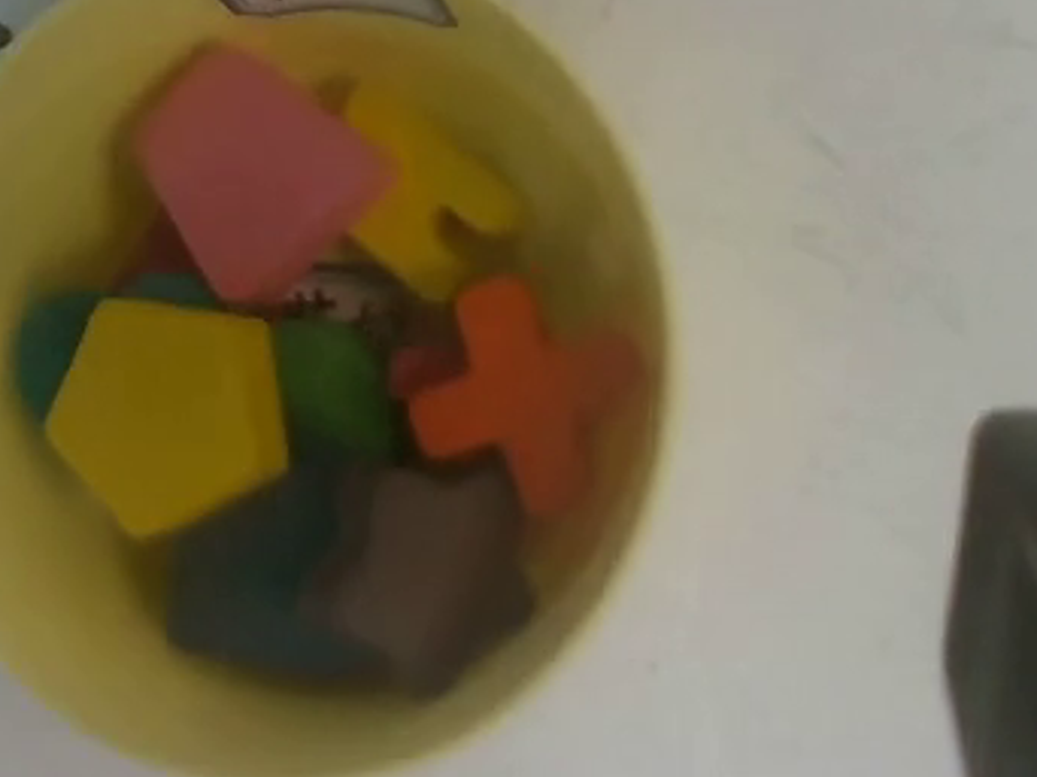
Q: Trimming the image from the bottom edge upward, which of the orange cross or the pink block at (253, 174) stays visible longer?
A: The pink block
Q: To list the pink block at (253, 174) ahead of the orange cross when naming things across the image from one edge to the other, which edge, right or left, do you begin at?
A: Left
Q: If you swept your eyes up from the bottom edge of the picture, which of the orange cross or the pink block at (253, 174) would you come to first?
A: The orange cross
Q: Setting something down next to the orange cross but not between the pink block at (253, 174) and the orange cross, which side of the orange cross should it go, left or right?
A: Right
